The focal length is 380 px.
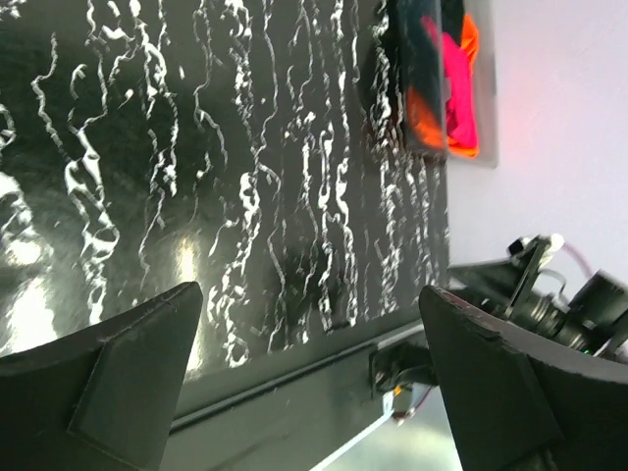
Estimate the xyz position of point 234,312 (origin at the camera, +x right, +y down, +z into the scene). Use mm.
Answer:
(-85, 76, 398)

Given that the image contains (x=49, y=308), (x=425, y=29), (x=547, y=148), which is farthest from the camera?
(x=547, y=148)

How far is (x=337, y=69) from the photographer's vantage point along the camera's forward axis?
54.4 cm

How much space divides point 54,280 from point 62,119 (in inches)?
4.68

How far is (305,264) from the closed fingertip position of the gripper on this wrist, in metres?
0.34

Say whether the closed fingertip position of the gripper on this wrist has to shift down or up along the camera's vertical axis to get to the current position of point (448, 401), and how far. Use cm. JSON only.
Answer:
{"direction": "down", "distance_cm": 3.1}

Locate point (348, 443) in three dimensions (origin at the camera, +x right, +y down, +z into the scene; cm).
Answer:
(4.8, 29.1, 54.3)

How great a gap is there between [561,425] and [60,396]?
88 mm

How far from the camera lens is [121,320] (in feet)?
0.32

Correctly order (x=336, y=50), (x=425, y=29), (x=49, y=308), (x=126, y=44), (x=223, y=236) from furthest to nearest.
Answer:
(x=425, y=29)
(x=336, y=50)
(x=223, y=236)
(x=126, y=44)
(x=49, y=308)

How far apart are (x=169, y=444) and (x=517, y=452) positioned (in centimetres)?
34.3

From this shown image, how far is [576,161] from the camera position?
748 millimetres

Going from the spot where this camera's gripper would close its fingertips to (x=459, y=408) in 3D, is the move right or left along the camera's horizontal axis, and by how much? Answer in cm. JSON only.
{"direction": "right", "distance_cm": 4.4}

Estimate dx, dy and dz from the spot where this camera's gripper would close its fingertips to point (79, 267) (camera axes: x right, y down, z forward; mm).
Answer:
(-177, 2, 139)

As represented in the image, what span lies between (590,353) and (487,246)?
41.4cm

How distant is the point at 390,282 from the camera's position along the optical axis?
646 millimetres

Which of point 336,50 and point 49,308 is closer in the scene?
point 49,308

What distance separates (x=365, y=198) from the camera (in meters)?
0.59

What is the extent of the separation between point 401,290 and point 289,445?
12.90 inches

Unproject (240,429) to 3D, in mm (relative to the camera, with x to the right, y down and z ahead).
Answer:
(-78, 200, 399)

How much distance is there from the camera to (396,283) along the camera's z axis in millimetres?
664

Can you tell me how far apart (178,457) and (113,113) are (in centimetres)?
30.6

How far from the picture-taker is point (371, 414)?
1.933 feet

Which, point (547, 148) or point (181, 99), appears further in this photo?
point (547, 148)

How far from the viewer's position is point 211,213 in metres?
0.38

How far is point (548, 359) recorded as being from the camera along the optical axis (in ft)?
0.24

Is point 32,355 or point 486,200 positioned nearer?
point 32,355
